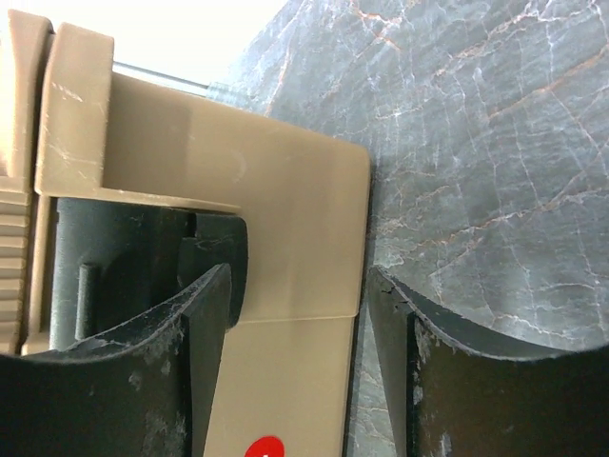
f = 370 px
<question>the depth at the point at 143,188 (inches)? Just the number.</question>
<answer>6.2</answer>
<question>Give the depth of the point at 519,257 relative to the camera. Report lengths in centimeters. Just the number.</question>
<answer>15.6</answer>
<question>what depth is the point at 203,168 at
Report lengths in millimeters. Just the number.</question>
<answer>173</answer>
